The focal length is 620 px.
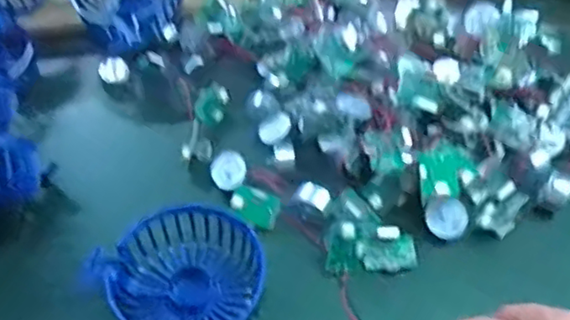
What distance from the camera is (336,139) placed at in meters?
0.403

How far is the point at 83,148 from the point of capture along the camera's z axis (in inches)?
17.59

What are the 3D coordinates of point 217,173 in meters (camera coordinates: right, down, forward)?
(-0.046, 0.009, 0.409)

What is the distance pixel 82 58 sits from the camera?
0.502 metres

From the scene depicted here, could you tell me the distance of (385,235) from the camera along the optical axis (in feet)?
1.242

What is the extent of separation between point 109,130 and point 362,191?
196 mm

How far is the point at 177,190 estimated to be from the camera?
422mm

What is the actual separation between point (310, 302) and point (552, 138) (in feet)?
0.632

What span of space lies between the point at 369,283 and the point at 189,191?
0.437ft

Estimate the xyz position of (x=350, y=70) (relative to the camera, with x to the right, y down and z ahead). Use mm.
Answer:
(43, -61, 435)

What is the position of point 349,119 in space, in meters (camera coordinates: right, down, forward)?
(0.041, -0.026, 0.411)

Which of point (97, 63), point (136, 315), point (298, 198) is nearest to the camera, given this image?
point (136, 315)

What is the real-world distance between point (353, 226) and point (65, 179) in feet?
0.645

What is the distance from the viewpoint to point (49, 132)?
1.501ft

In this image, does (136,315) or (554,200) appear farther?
(554,200)

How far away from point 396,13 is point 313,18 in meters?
0.067

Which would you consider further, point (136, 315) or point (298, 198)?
point (298, 198)

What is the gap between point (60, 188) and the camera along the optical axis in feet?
1.316

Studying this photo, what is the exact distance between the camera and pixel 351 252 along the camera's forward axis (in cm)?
37.8

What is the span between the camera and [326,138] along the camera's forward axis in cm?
40.0

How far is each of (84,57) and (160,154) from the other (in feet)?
0.412

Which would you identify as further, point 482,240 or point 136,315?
point 482,240

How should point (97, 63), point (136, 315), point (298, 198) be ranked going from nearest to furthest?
point (136, 315) < point (298, 198) < point (97, 63)
